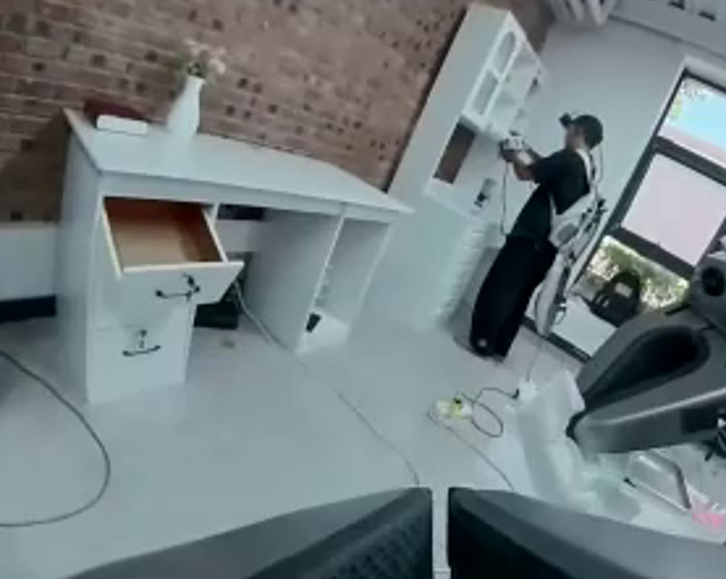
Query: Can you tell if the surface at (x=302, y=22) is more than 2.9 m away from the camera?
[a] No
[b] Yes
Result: a
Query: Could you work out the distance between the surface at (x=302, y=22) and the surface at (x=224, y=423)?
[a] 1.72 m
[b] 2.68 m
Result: a
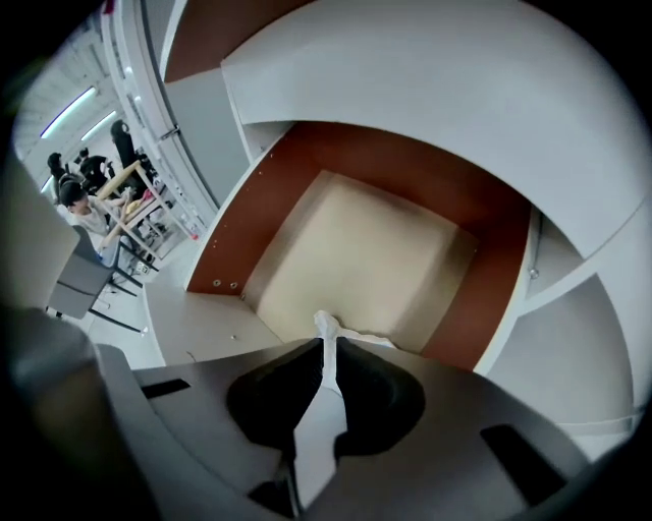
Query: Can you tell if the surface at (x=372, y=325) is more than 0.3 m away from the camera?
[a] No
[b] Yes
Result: a
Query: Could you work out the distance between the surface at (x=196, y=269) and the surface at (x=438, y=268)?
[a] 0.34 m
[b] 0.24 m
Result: a
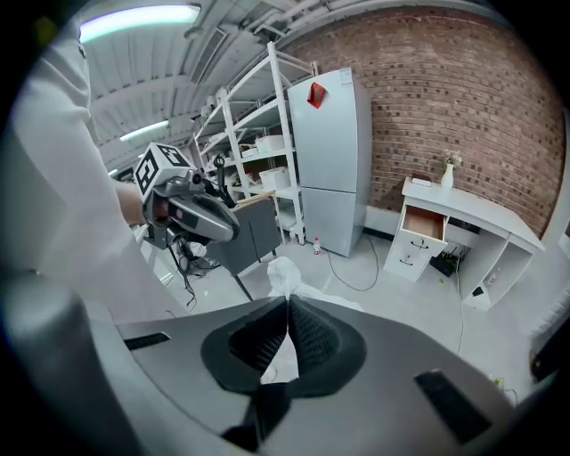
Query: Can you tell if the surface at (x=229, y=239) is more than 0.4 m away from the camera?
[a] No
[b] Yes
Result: a
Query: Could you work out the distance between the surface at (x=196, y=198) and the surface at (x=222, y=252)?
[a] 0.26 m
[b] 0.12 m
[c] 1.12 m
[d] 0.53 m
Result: d
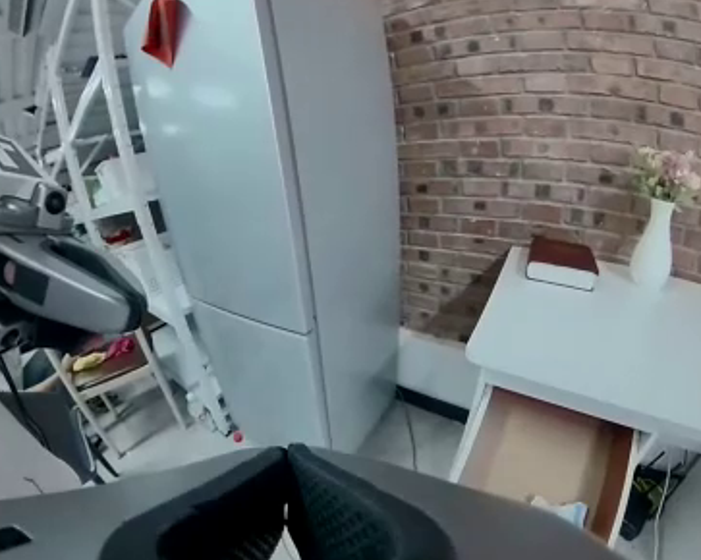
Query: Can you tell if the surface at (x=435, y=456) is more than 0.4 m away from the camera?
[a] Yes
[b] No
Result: a
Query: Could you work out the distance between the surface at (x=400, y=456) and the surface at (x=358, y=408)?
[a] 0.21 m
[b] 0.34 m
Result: b
